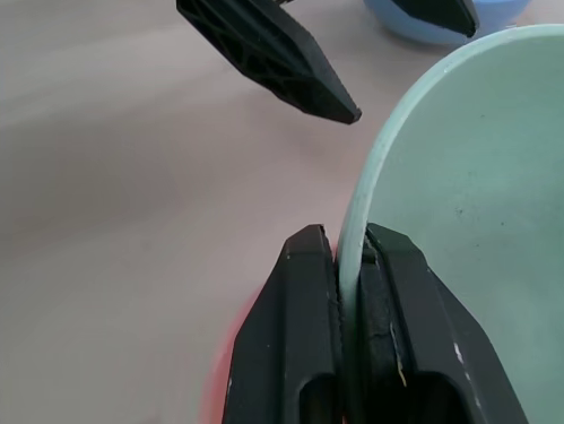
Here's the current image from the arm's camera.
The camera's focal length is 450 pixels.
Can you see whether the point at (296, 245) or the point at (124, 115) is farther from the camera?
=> the point at (124, 115)
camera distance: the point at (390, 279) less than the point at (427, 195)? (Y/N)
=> Y
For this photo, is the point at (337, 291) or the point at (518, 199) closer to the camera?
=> The point at (337, 291) sits closer.
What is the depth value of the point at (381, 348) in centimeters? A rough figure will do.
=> It's roughly 6 cm from the lens.
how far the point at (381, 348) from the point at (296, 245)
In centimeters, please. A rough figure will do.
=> Looks like 2 cm.
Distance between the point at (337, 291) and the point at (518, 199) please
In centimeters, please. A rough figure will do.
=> Estimated: 8 cm.
